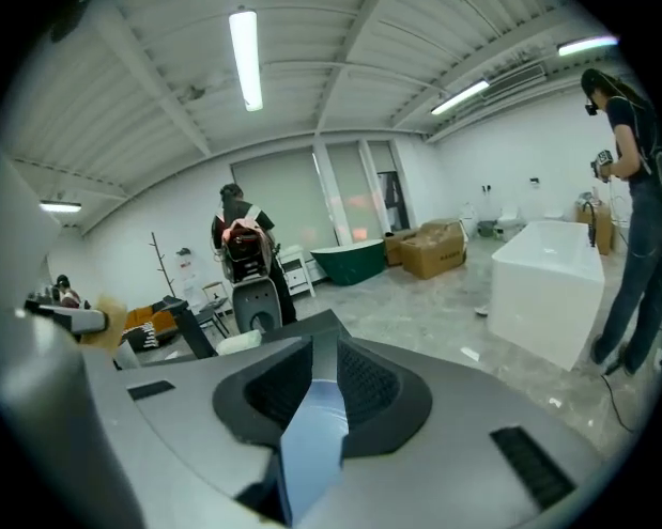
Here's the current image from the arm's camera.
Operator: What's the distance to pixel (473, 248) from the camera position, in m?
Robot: 2.411 meters.
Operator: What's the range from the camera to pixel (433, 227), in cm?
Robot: 209.8 centimeters.
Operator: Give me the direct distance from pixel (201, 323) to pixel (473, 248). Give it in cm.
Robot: 428.1 centimeters.
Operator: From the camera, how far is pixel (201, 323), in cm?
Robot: 147.7 centimeters.
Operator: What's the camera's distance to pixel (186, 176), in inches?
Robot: 79.7 inches.
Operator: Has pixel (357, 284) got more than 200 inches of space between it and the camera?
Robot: Nope.
